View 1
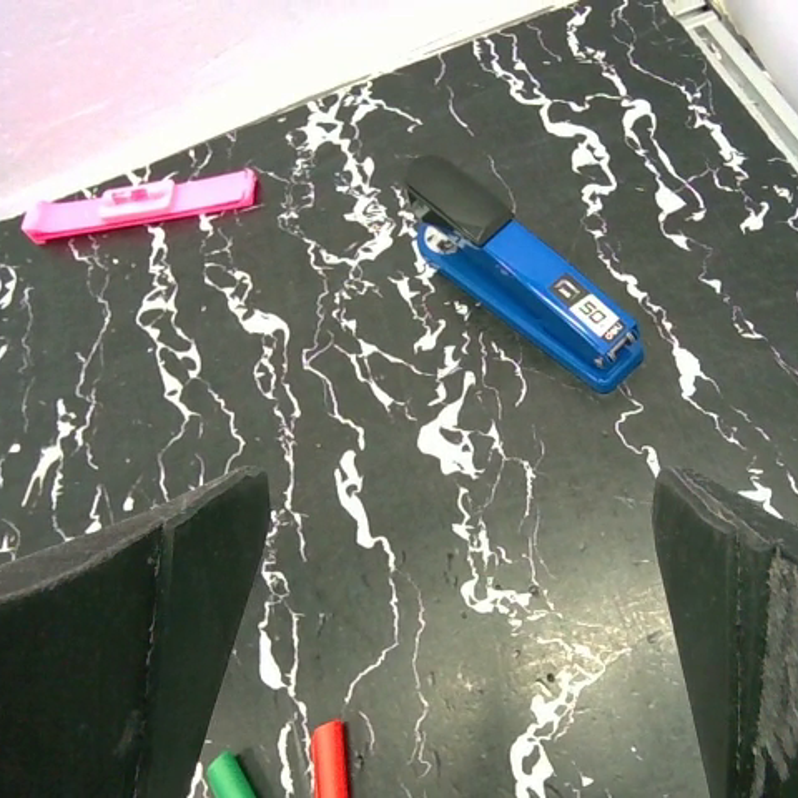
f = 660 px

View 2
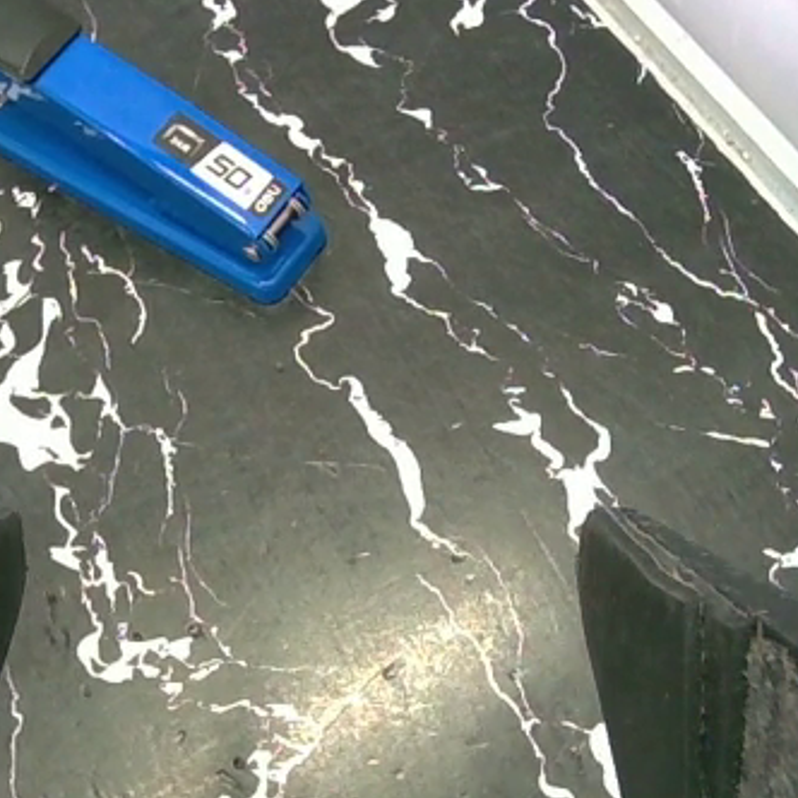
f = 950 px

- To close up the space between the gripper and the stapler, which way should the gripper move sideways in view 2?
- left
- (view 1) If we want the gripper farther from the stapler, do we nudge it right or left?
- left
